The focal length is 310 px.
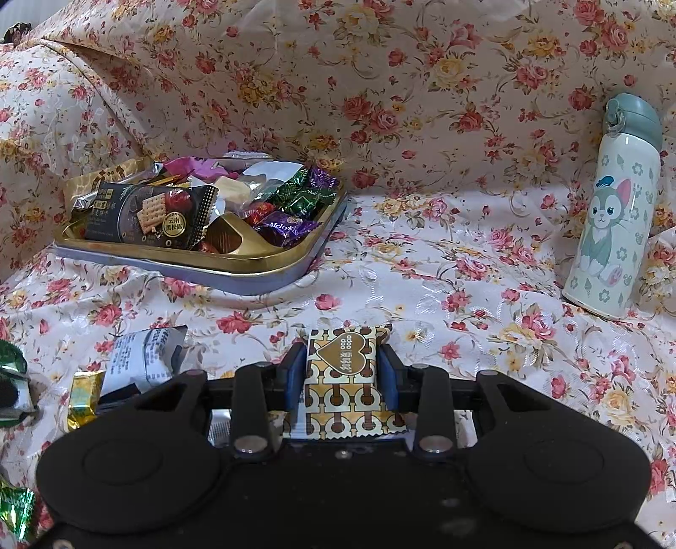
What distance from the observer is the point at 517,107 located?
0.225 m

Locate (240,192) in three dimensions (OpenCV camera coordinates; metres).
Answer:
(-0.085, -0.067, 0.238)

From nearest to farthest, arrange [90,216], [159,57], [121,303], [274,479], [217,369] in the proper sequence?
[274,479]
[217,369]
[121,303]
[90,216]
[159,57]

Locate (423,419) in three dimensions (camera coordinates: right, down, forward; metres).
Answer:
(0.017, 0.032, 0.065)

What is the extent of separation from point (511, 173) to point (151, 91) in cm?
45.6

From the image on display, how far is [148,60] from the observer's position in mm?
260

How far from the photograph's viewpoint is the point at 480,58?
19.9 centimetres

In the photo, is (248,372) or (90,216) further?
(90,216)

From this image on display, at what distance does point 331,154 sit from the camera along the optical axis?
0.326 meters

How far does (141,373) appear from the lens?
11.8 centimetres

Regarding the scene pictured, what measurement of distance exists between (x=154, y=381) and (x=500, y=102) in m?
0.322

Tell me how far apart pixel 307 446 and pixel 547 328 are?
193 millimetres

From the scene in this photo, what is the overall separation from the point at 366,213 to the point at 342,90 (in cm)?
12.9

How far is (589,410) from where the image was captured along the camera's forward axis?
12.8 cm

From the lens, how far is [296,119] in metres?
0.302

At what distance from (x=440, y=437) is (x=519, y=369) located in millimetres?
130

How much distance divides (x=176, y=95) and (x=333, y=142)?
0.223 meters

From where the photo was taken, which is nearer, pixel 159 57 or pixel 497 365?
pixel 497 365

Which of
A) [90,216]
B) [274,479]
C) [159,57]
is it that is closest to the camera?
[274,479]

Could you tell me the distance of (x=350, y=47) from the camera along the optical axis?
22.4 centimetres

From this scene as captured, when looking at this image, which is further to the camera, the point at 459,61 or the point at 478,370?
the point at 459,61

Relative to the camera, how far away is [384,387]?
109 millimetres

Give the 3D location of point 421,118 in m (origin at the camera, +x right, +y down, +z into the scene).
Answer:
(0.071, -0.149, 0.266)
